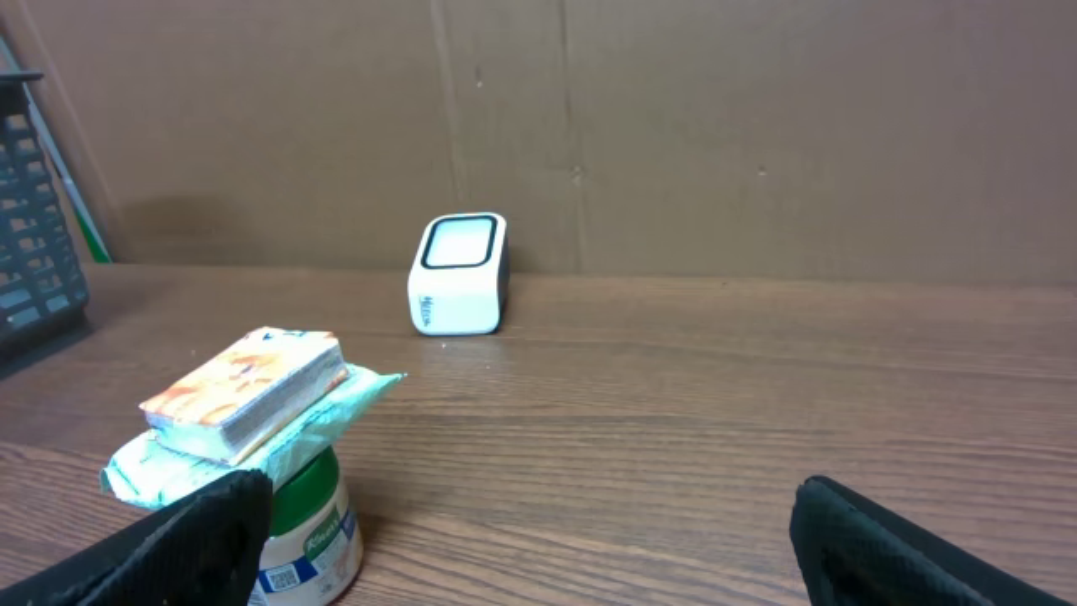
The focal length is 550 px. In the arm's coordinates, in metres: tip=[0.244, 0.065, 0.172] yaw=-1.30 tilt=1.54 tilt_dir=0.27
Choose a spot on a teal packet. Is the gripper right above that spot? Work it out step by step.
Teal packet: pixel (152, 477)
Where the gripper would land: below the image
Gap right in the image: about -0.172 m
Gap up in the image: about 0.104 m
Image right, in the arm's axes = (cos(yaw), sin(yaw)) = (cos(-1.30), sin(-1.30)) = (0.267, -0.964)
Image up, in the arm's axes = (-sin(yaw), cos(yaw)) = (0.964, 0.267)
Move = gap right * image right + gap up * image up = -0.172 * (0.267, -0.964) + 0.104 * (0.964, 0.267) = (0.054, 0.194) m
New position = tip + move = (0.244, 0.065) + (0.054, 0.194) = (0.298, 0.259) m
Length of the move = sqrt(0.054^2 + 0.194^2) = 0.201 m
Lined up (within 0.02 m)? 0.201 >= 0.02, so no
